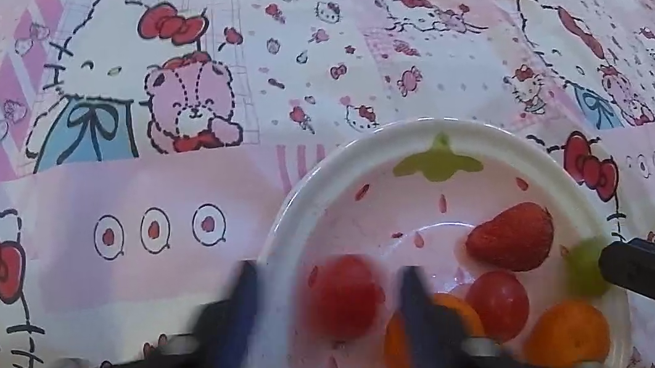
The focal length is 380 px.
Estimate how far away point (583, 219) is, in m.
0.179
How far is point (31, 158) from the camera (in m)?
0.132
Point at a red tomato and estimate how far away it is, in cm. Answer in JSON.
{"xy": [343, 297], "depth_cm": 14.5}
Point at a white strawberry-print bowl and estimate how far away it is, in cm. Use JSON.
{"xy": [307, 207], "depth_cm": 15.4}
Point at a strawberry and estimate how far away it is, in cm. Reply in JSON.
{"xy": [510, 237], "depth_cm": 16.5}
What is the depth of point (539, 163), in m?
0.187
